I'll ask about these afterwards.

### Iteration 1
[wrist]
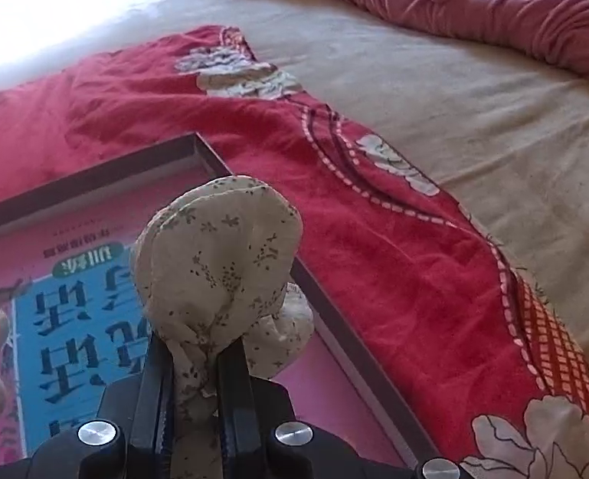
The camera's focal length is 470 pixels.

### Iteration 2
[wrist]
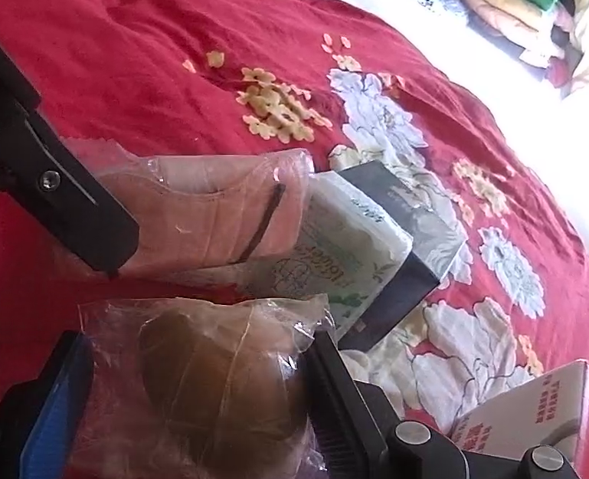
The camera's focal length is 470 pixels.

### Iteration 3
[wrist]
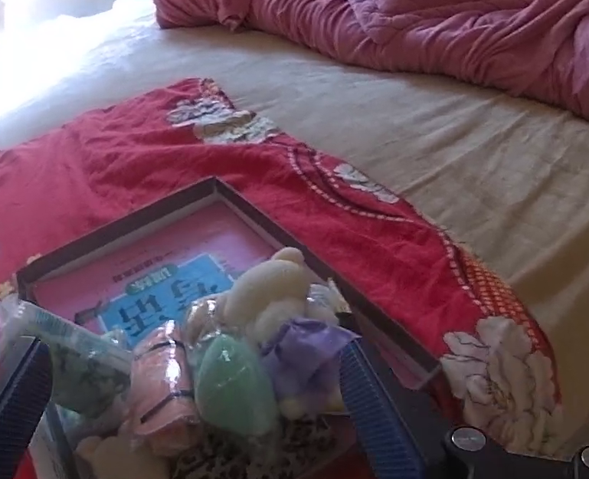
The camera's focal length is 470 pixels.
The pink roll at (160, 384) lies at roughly 0.255 m from the camera.
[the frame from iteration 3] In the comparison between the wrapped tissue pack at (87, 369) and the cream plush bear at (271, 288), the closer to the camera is the wrapped tissue pack.
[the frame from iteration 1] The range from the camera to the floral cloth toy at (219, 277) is 0.105 m.
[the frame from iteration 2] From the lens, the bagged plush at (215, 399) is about 0.098 m away.
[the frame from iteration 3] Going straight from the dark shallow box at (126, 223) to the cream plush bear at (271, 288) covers 0.224 m.
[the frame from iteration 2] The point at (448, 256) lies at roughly 0.237 m from the camera.
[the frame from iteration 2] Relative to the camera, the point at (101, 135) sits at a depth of 0.246 m.
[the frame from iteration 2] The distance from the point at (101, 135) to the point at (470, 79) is 0.852 m.
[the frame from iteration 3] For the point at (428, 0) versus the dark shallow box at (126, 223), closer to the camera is the dark shallow box at (126, 223).
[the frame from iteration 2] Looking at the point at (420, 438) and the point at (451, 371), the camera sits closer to the point at (420, 438).
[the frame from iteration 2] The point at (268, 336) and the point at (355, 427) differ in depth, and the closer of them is the point at (355, 427).
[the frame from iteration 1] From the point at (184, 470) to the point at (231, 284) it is 0.047 m.
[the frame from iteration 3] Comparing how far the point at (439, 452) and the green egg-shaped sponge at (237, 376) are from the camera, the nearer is the point at (439, 452).
